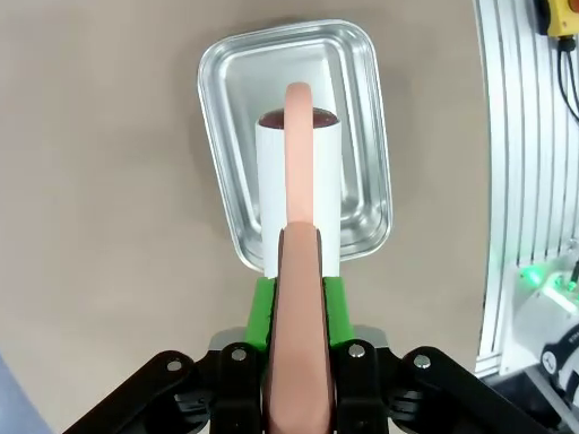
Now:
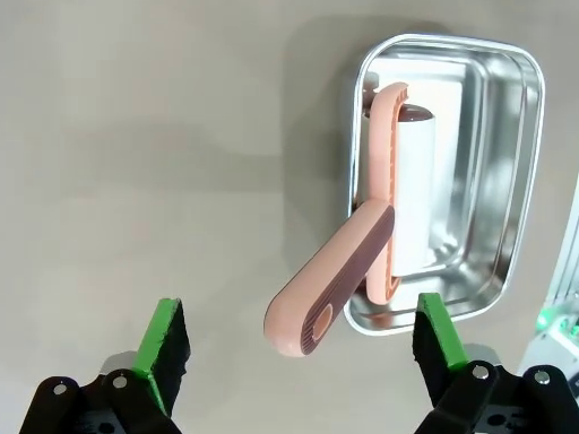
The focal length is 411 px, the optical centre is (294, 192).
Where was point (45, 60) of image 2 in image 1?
[24, 101]
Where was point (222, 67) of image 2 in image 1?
[134, 86]
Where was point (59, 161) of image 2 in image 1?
[43, 167]
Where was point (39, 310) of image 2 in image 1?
[44, 279]
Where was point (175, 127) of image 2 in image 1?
[111, 132]
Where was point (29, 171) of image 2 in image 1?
[26, 177]
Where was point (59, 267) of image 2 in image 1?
[53, 243]
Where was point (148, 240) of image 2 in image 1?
[108, 215]
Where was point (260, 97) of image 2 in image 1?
[163, 102]
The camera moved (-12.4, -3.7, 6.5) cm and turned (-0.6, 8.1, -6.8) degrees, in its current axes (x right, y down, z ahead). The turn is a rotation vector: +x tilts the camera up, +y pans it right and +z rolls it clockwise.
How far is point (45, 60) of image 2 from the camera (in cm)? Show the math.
Match in image 1: (24, 101)
Lens distortion: too large to triangulate
Depth by eye ≈ 20.8 cm
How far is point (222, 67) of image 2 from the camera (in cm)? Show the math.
Match in image 1: (134, 86)
Lens distortion: too large to triangulate
Depth by eye ≈ 23.3 cm
